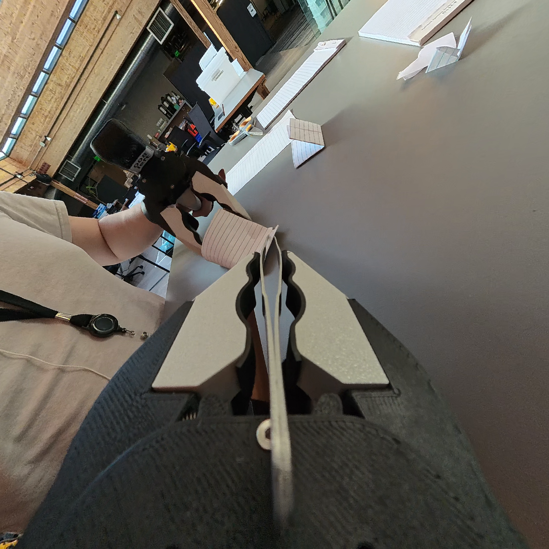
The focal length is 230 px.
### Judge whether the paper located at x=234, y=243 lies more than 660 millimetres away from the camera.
Nope

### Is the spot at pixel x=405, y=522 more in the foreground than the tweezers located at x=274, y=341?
Yep

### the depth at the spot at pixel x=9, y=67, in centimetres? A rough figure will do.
Approximately 366 centimetres

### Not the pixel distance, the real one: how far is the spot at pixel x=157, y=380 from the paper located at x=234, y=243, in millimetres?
Approximately 214 millimetres

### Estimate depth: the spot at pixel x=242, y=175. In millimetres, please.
Approximately 443 millimetres

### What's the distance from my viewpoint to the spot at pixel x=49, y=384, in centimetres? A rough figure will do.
Approximately 25 centimetres

